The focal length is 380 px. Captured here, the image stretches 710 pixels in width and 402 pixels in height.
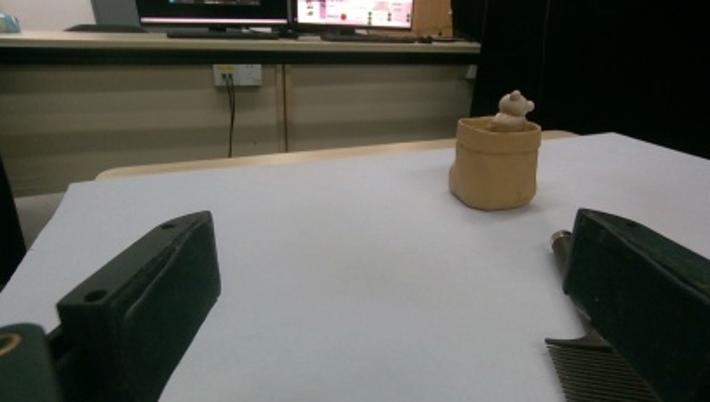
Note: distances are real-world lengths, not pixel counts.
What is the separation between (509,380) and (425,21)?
82.38 inches

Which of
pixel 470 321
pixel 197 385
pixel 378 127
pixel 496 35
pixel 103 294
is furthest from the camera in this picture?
pixel 378 127

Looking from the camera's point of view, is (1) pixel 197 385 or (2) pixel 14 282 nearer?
(1) pixel 197 385

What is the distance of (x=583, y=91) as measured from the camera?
1199mm

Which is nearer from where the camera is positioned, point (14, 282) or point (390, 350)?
point (390, 350)

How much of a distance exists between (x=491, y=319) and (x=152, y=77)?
4.492ft

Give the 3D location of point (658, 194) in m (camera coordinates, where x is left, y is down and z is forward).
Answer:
(-0.341, -0.008, 0.423)

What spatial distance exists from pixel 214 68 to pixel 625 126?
1.291 metres

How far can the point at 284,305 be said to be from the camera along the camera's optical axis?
23.8 centimetres

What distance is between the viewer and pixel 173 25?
1558 millimetres

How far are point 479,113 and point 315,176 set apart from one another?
4.101 feet

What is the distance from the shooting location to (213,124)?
1.407 metres

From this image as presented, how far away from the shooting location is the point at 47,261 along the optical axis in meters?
0.268

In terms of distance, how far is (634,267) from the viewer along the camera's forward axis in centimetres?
7.3

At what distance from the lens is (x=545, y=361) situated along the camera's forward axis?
0.206 meters

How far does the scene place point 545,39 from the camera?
4.388 ft

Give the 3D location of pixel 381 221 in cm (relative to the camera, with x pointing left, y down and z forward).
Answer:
(-2.4, 1.9, 34.1)

